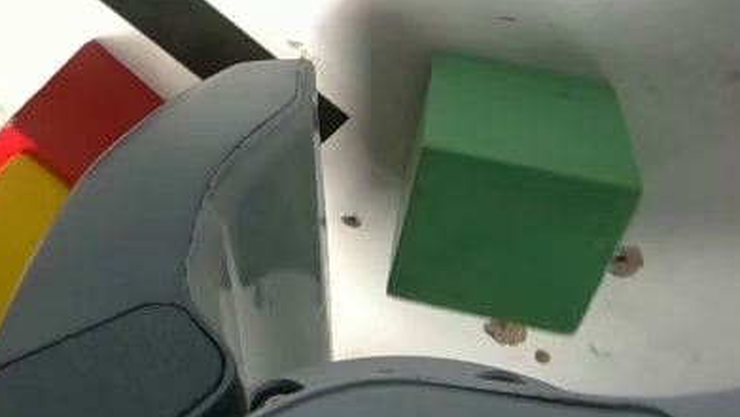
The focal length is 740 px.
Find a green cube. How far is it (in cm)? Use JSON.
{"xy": [513, 188], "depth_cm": 13.5}
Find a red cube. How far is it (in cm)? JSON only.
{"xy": [69, 120], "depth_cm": 16.3}
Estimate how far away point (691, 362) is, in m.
0.203
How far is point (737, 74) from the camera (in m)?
0.157
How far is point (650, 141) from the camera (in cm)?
16.9
